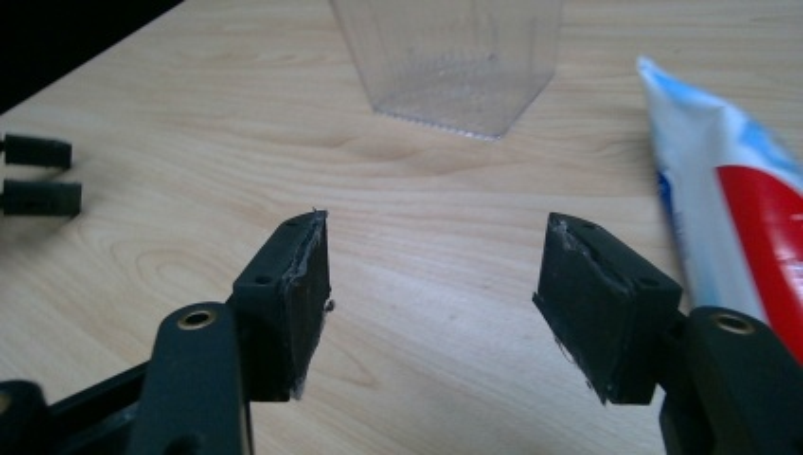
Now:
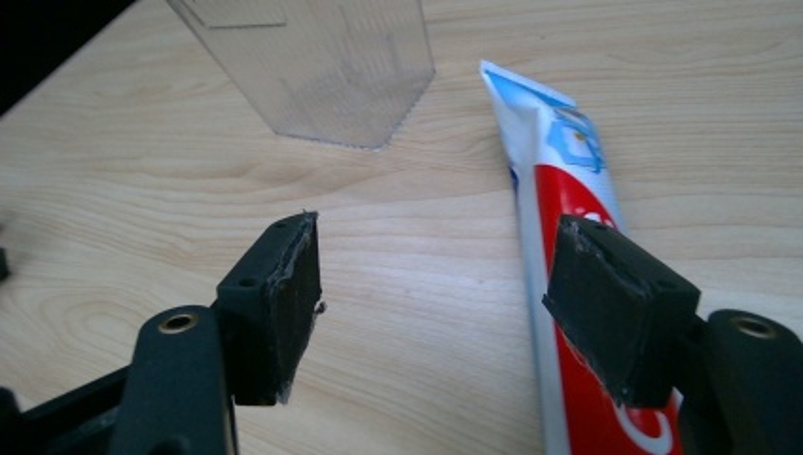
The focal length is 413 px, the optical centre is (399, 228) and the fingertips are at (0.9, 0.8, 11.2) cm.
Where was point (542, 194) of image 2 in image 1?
[733, 197]
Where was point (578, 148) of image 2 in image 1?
[780, 152]
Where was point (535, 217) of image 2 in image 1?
[721, 221]
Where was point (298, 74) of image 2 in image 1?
[418, 52]
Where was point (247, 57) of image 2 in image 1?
[369, 25]
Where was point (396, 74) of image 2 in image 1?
[528, 65]
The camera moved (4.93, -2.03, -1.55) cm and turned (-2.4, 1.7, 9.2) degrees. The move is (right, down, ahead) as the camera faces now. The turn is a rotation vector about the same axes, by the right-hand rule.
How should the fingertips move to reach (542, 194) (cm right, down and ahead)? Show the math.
In image 1: (733, 197)
Lens distortion: small
Without the rotation = (733, 197) rotated by (2.4, -1.7, -9.2) degrees = (705, 129)
Shift in x = 705 - 542 = 163 px
Pixels from centre = 705 - 399 = 306 px
Depth = (focal length * move right - pixels from centre * move ahead) / shift = (413 * 4.93 - 306 * (-1.55)) / 163 = (2036.09 - (-474.3)) / 163 = 2510.39 / 163 = 15.4 cm
Right of the camera = (x - centre x) * depth / focal length = (542 - 399) * 15.4 / 413 = 5.3 cm
Down from the camera = (y - centre y) * depth / focal length = (194 - 228) * 15.4 / 413 = -1.3 cm
Offset = (right, down, depth) - fingertips = (5.3, -1.3, 15.4) - (0.9, 0.8, 11.2) = (4.4, -2.1, 4.2) cm
Is that point where the fingertips would close? no
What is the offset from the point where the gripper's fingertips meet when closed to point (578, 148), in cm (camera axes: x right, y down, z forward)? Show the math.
In image 1: (780, 152)
Lens distortion: small
Without the rotation = (780, 152) rotated by (2.4, -1.7, -9.2) degrees = (744, 78)
Shift in x = 744 - 578 = 166 px
Pixels from centre = 744 - 399 = 345 px
Depth = (focal length * move right - pixels from centre * move ahead) / shift = (413 * 4.93 - 345 * (-1.55)) / 166 = (2036.09 - (-534.75)) / 166 = 2570.84 / 166 = 15.5 cm
Right of the camera = (x - centre x) * depth / focal length = (578 - 399) * 15.5 / 413 = 6.7 cm
Down from the camera = (y - centre y) * depth / focal length = (148 - 228) * 15.5 / 413 = -3.0 cm
Offset = (right, down, depth) - fingertips = (6.7, -3.0, 15.5) - (0.9, 0.8, 11.2) = (5.8, -3.8, 4.3) cm
Is that point where the fingertips would close? no
